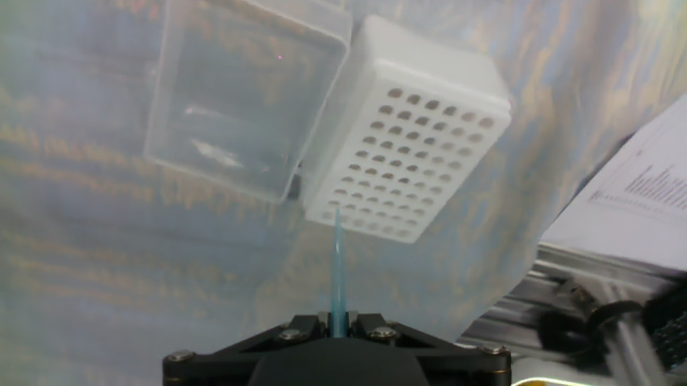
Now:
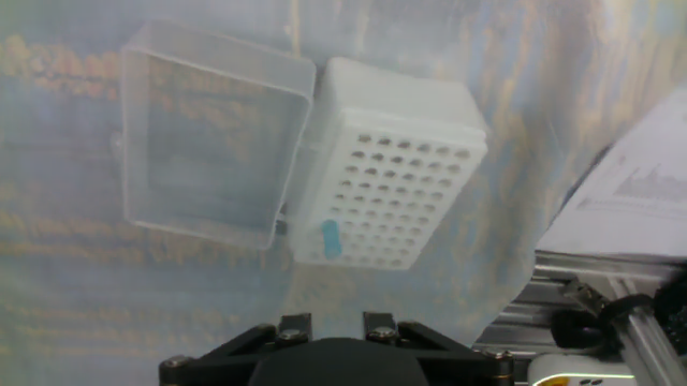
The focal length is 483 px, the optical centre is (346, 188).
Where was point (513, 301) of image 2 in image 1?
[505, 296]
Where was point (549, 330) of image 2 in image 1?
[535, 331]
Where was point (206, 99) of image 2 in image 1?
[246, 34]
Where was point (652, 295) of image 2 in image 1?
[642, 304]
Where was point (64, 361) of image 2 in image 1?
[53, 299]
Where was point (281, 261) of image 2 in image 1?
[288, 219]
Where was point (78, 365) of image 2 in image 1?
[66, 304]
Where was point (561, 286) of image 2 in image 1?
[555, 286]
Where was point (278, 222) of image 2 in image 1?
[295, 175]
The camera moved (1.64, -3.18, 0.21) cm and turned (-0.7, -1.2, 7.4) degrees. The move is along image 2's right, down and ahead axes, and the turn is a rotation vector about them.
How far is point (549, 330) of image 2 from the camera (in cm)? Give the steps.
Match in image 1: (535, 331)
Lens distortion: small
With the camera's turn undone = (535, 331) rotated by (0.7, 1.2, -7.4) degrees = (563, 300)
Parallax in y = 300 − 330 = -30 px
Pixels from centre = 300 − 188 = 112 px
Depth = (focal length × move down − pixels from centre × move ahead) ÷ parallax = (483 × (-3.18) − 112 × 0.21) ÷ (-30) = (-1535.94 − 23.52) ÷ (-30) = -1559.46 ÷ (-30) = 52.0 cm
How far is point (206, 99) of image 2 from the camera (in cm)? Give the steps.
Match in image 1: (246, 34)
Lens distortion: small
With the camera's turn undone = (246, 34) rotated by (0.7, 1.2, -7.4) degrees = (237, 42)
Parallax in y = 42 − 99 = -57 px
Pixels from centre = 42 − 188 = -146 px
Depth = (focal length × move down − pixels from centre × move ahead) ÷ parallax = (483 × (-3.18) − (-146) × 0.21) ÷ (-57) = (-1535.94 − (-30.66)) ÷ (-57) = -1505.28 ÷ (-57) = 26.4 cm
